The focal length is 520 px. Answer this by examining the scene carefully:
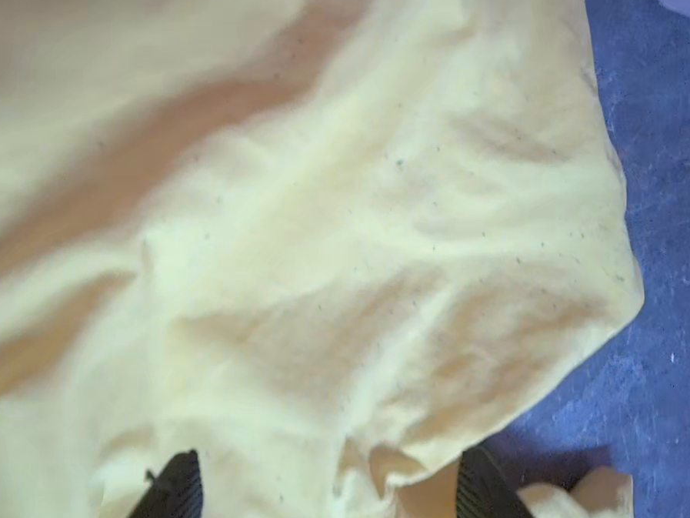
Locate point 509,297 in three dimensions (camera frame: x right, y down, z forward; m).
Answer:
(0.090, 0.018, 0.295)

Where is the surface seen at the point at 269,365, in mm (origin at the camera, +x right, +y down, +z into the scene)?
(-32, 40, 228)

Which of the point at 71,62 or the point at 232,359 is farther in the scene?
the point at 232,359

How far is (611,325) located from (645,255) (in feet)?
0.343

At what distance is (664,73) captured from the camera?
1.169 feet

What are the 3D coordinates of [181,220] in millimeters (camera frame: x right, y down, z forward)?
(-61, -14, 191)

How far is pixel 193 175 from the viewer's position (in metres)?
0.183

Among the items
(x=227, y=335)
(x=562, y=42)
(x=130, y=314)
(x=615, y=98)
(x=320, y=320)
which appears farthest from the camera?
(x=615, y=98)

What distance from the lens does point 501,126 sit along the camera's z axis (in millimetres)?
277

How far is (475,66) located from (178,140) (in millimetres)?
158

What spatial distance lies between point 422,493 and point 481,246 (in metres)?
0.118

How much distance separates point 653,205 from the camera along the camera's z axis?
373mm

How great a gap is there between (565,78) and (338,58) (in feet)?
0.498

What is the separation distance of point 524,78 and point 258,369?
0.656 feet

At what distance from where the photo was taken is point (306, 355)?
237mm

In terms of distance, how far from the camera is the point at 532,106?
0.930ft

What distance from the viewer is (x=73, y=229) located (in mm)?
175

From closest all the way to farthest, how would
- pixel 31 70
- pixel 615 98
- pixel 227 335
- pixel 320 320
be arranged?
pixel 31 70, pixel 227 335, pixel 320 320, pixel 615 98

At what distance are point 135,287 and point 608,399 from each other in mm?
324

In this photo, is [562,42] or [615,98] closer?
[562,42]

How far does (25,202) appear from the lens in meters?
0.167

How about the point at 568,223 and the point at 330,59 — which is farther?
the point at 568,223

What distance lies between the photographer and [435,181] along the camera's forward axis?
26.0 centimetres
